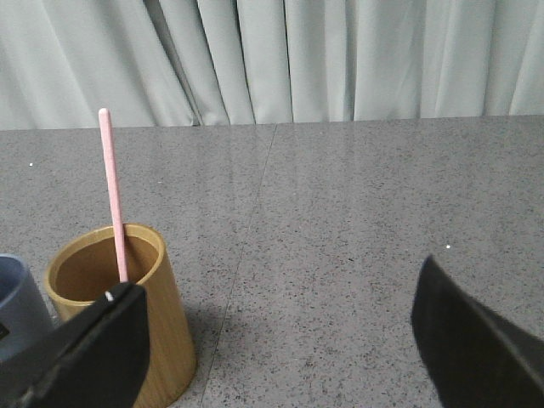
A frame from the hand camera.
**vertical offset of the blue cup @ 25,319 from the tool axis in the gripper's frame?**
It's 131 millimetres down in the gripper's frame.

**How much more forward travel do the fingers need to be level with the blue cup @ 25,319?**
Close to 168 millimetres.

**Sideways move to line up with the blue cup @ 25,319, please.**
Should be 189 millimetres left.

